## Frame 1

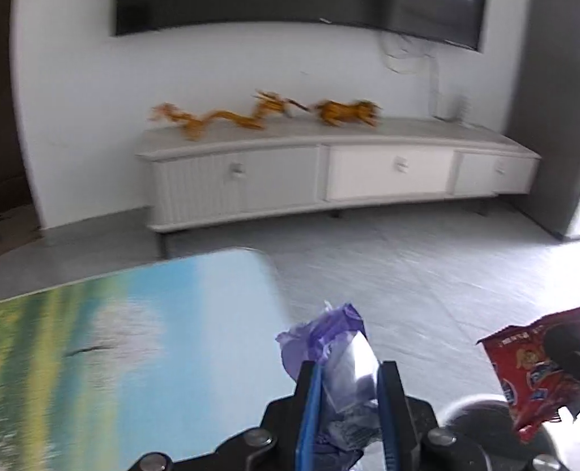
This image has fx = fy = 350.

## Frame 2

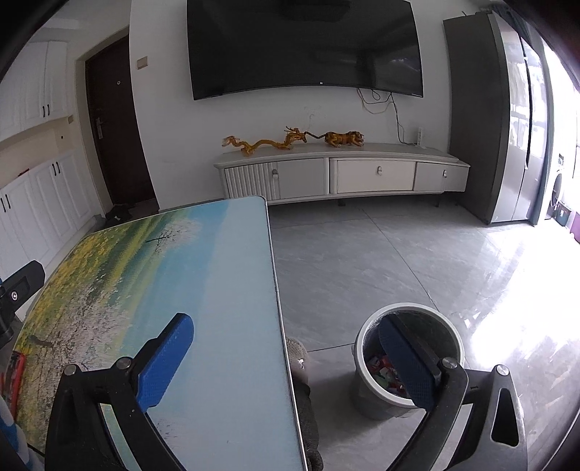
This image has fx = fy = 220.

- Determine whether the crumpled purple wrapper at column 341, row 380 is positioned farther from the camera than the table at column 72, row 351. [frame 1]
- No.
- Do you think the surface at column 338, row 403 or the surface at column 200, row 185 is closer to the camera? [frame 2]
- The surface at column 338, row 403.
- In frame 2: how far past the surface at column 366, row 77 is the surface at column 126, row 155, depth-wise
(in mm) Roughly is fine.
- 696 millimeters.
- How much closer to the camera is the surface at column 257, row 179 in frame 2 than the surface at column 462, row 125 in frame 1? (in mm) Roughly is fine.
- 374 millimeters.
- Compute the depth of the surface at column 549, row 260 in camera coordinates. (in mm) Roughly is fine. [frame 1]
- 1272 millimeters.
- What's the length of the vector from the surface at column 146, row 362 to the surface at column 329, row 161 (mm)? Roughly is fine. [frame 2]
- 1276 millimeters.
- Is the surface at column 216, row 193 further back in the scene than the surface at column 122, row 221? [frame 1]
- No.
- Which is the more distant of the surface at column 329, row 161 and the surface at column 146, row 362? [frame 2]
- The surface at column 329, row 161.
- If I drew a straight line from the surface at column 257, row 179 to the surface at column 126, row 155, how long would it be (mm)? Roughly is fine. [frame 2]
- 1731 millimeters.
